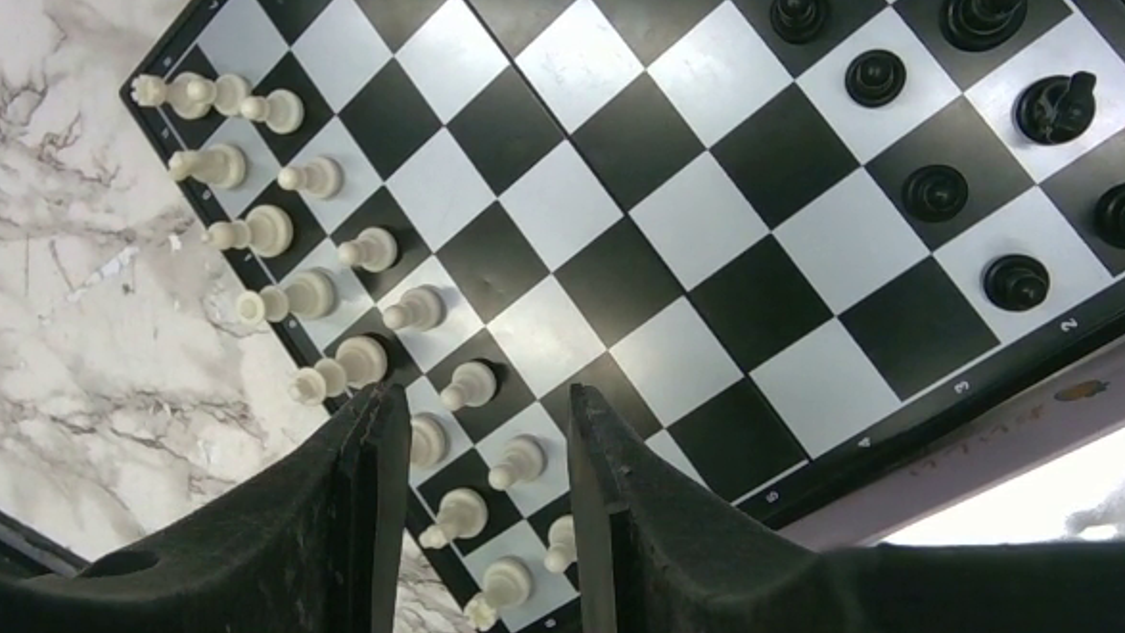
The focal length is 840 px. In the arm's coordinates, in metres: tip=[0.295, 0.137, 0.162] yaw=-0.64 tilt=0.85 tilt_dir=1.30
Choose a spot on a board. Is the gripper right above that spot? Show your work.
Board: at (619, 165)
Going straight down, the gripper lands at: (656, 316)
Error right in the picture ≈ -0.011 m
Error up in the picture ≈ 0.049 m
Picture right, in the arm's axes = (cos(yaw), sin(yaw)) = (cos(-0.64), sin(-0.64)) = (0.802, -0.597)
Picture up, in the arm's axes = (-sin(yaw), cos(yaw)) = (0.597, 0.802)
Move = error right × picture right + error up × picture up = -0.011 × (0.802, -0.597) + 0.049 × (0.597, 0.802) = (0.020, 0.046) m
Goal = tip + move = (0.295, 0.137) + (0.020, 0.046) = (0.315, 0.183) m
Distance to move = √(0.020² + 0.046²) = 0.050 m
Lined up (within 0.02 m)? 0.050 ≥ 0.02, so no
